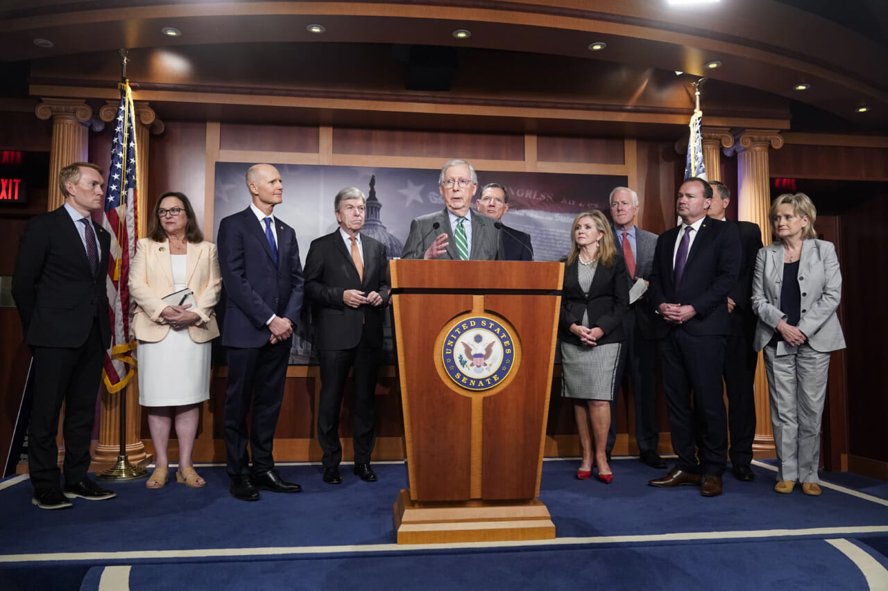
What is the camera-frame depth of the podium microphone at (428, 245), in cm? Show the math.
Edge pixels: (434, 222), (434, 259)
Real span parallel to the image plane ≈ 16.6 cm
Apparent span = 259 − 222 = 37 px
Focal length ≈ 610 px
Depth = focal length × real span / apparent span = 610 × 16.6 / 37 = 273.7 cm
